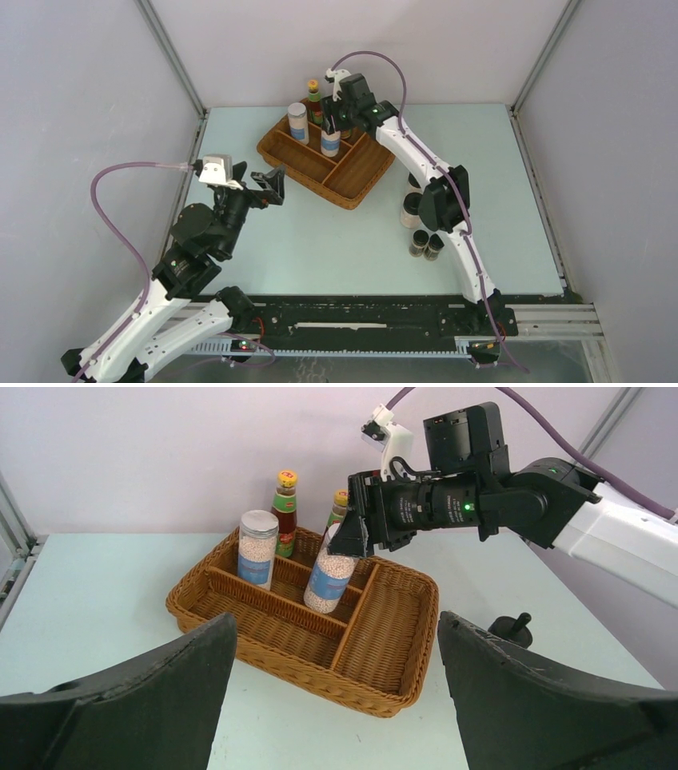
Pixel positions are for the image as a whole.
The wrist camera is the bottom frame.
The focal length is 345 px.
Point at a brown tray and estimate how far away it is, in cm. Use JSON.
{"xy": [392, 636], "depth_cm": 60.9}
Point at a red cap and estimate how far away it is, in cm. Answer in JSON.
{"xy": [288, 479], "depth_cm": 55.7}
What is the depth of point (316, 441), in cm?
65.2
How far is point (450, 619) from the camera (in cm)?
13.5
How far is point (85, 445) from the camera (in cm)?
55.7
